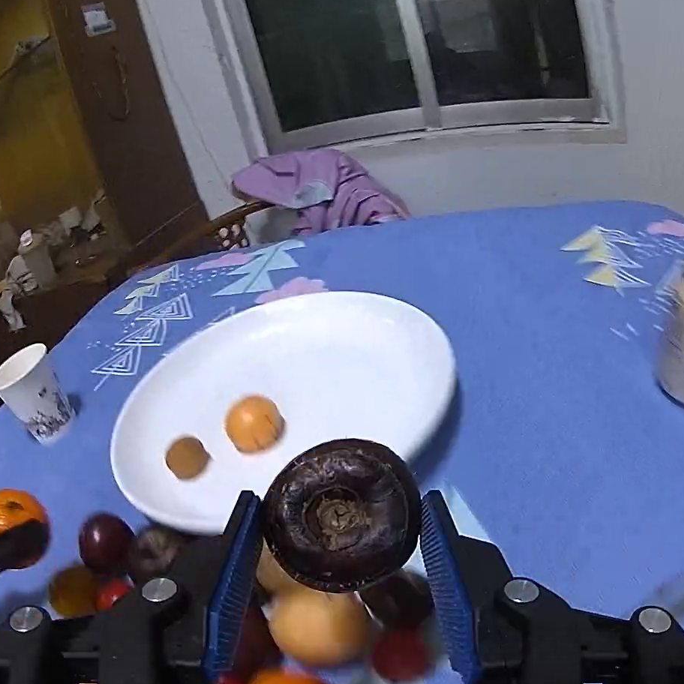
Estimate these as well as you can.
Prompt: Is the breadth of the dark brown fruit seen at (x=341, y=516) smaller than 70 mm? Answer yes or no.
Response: yes

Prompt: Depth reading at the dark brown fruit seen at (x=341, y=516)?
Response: 120 mm

